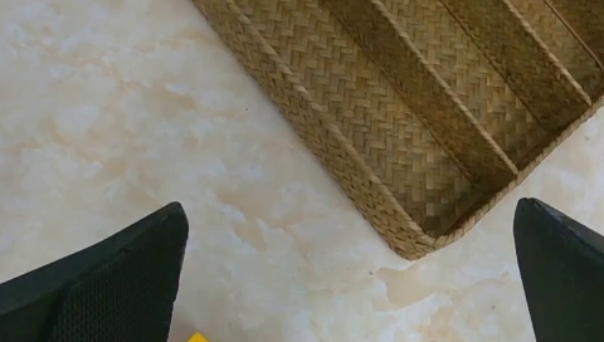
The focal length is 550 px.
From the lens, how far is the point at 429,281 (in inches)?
15.15

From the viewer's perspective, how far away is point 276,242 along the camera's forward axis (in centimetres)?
37.6

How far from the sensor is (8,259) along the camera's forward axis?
0.351 meters

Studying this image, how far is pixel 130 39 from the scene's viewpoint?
39.3 centimetres

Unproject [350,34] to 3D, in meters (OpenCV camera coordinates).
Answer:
(0.038, -0.106, 0.414)

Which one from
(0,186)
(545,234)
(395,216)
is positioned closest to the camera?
(545,234)

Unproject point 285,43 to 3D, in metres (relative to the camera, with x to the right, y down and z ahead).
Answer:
(-0.012, -0.096, 0.406)

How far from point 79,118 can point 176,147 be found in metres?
0.066

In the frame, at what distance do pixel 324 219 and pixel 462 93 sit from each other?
0.150 m

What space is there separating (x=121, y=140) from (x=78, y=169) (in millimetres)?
32

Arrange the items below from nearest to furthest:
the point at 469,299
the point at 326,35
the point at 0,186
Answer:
the point at 0,186, the point at 469,299, the point at 326,35

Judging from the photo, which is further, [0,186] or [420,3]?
[420,3]

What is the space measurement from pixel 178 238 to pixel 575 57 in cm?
41.0

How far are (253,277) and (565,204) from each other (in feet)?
0.812

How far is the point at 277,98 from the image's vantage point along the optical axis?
0.372 meters

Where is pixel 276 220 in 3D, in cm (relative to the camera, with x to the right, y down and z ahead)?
(-1.7, 3.4, 37.9)

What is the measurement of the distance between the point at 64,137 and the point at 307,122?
161 millimetres

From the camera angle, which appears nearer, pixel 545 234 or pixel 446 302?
pixel 545 234

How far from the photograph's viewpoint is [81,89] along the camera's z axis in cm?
38.1

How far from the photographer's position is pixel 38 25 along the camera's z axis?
38.7 cm

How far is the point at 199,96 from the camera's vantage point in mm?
391

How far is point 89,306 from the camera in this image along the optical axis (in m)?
0.095

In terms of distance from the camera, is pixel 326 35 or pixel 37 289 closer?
pixel 37 289
